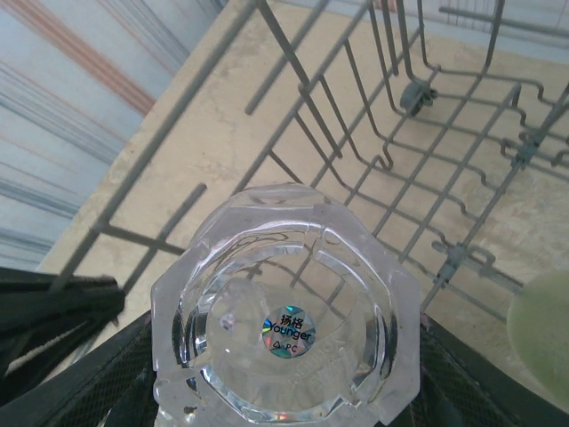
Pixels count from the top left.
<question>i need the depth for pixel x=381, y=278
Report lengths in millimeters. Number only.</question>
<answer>82</answer>
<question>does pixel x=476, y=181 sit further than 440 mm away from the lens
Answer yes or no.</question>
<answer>No</answer>
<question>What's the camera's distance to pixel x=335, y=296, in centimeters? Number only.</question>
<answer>8.7</answer>
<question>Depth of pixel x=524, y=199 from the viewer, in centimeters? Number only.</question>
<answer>30.0</answer>
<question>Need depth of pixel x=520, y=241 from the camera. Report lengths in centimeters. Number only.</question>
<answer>29.2</answer>
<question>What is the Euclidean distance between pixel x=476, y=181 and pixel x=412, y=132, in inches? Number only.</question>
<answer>3.2</answer>
